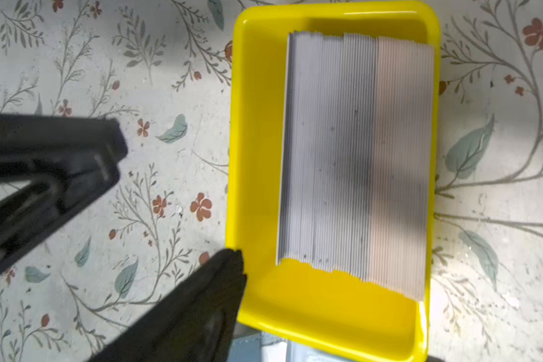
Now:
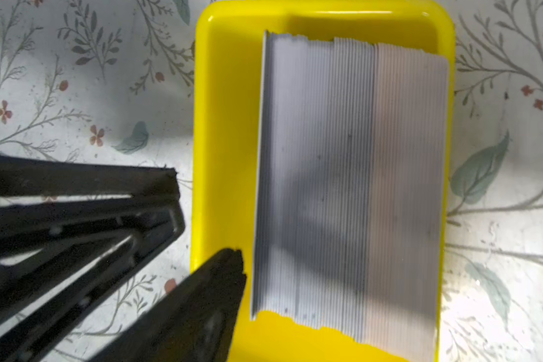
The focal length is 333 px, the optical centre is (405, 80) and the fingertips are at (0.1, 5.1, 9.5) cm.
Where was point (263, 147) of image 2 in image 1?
[287, 125]
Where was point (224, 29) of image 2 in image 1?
[255, 30]
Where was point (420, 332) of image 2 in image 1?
[413, 269]
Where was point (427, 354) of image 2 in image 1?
[418, 288]
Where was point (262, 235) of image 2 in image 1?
[285, 197]
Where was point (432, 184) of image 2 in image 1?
[421, 148]
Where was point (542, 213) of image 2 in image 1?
[524, 185]
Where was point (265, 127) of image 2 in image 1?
[288, 109]
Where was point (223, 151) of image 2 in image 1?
[254, 135]
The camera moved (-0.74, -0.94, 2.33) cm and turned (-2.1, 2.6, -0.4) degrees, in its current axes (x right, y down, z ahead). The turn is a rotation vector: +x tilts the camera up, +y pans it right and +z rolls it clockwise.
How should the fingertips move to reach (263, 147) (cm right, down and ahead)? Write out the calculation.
Same point in image 1: (287, 125)
Lens distortion: small
Corrected for the turn = (287, 125) rotated by (2.1, -2.6, 0.4) degrees = (270, 112)
Disparity in y = 112 - 147 = -35 px
Pixels from centre = 112 - 80 = 32 px
Depth = (focal length * move down - pixels from centre * move ahead) / disparity = (333 * (-0.94) - 32 * 2.33) / (-35) = (-313.02 - 74.56) / (-35) = -387.58 / (-35) = 11.1 cm
Right of the camera = (x - centre x) * depth / focal length = (263 - 405) * 11.1 / 333 = -4.7 cm
Down from the camera = (y - centre y) * depth / focal length = (147 - 80) * 11.1 / 333 = 2.2 cm
From the fingertips = (right, down, depth) - fingertips = (-4.7, 2.2, 11.1) - (0.1, 5.1, 9.5) = (-4.8, -2.9, 1.6) cm
Between the fingers? no
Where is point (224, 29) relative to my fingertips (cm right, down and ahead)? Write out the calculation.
Same point in image 1: (255, 30)
Lens distortion: small
Corrected for the turn = (255, 30) rotated by (2.1, -2.6, 0.4) degrees = (236, 15)
Disparity in y = 15 - 29 = -14 px
Pixels from centre = 15 - 80 = -65 px
Depth = (focal length * move down - pixels from centre * move ahead) / disparity = (333 * (-0.94) - (-65) * 2.33) / (-14) = (-313.02 - (-151.45)) / (-14) = -161.57 / (-14) = 11.5 cm
Right of the camera ≈ -6.2 cm
Down from the camera ≈ -1.6 cm
From the fingertips = (right, down, depth) - fingertips = (-6.2, -1.6, 11.5) - (0.1, 5.1, 9.5) = (-6.3, -6.7, 2.0) cm
Between the fingers? no
